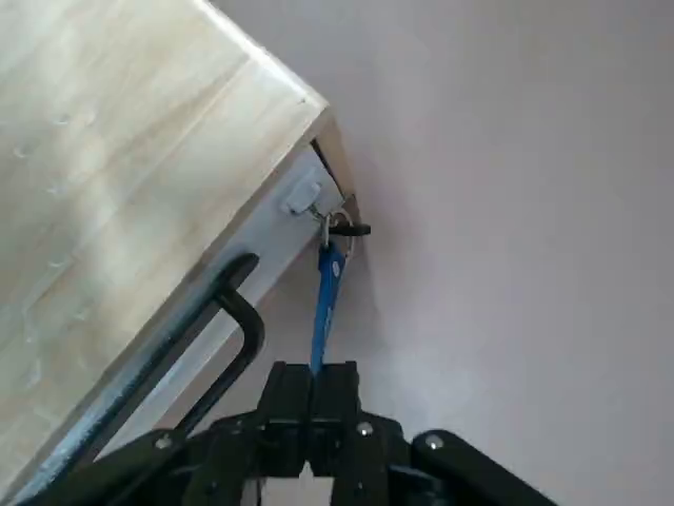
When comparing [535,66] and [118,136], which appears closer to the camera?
[118,136]

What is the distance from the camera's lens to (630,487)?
331mm

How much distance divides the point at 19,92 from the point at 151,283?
0.084 metres

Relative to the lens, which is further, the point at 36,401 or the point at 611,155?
the point at 611,155

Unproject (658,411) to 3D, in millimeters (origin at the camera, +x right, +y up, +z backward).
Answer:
(260, -126, -330)

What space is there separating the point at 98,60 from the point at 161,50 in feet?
0.076

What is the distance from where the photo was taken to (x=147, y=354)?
174mm

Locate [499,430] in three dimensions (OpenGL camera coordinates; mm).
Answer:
(134, -145, -339)

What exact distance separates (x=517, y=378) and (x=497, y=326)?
47 mm

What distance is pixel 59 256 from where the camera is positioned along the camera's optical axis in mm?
145

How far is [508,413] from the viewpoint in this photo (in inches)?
13.34

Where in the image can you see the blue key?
(329, 299)

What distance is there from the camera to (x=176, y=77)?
0.142 metres

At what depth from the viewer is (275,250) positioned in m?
0.241

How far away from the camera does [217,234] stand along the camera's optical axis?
5.59 inches

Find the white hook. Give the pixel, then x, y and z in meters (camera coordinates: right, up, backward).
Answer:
[301,196], at (-0.017, 0.028, -0.185)

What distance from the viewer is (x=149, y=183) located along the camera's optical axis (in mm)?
143

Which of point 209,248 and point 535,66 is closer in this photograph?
point 209,248
